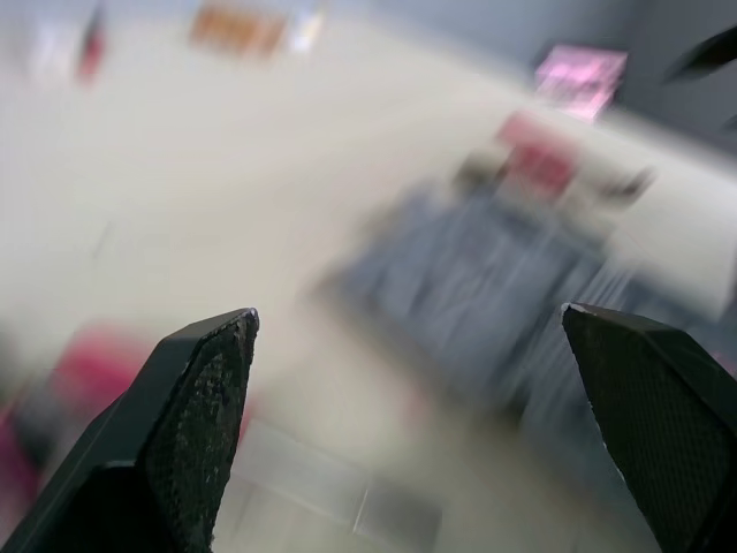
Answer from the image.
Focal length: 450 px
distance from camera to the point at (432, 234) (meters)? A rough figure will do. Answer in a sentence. I'd estimate 0.32 m.
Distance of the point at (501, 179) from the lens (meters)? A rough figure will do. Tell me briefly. About 0.44 m from the camera.
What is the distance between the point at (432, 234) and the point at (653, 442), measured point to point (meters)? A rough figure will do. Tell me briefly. Around 0.25 m, point to point.
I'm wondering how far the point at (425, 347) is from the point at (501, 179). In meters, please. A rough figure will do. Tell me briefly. About 0.26 m.
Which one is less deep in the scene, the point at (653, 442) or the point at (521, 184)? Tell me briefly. Looks like the point at (653, 442).
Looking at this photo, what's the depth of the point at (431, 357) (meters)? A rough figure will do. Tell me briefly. Maybe 0.23 m.
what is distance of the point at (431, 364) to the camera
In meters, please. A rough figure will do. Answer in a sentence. That's 0.23 m.
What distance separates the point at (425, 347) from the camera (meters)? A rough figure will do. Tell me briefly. Approximately 0.23 m.
